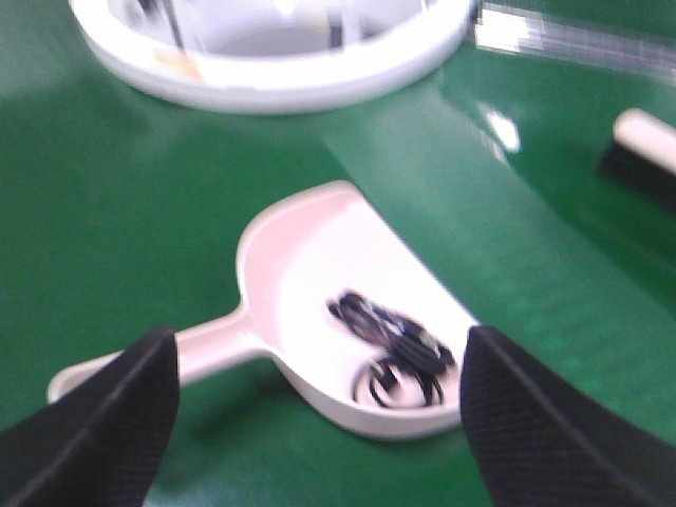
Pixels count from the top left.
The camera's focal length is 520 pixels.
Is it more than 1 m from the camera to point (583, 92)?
no
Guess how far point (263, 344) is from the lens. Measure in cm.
34.5
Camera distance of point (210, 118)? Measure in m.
0.628
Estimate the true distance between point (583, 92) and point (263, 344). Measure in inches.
21.2
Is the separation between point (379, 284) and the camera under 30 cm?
no
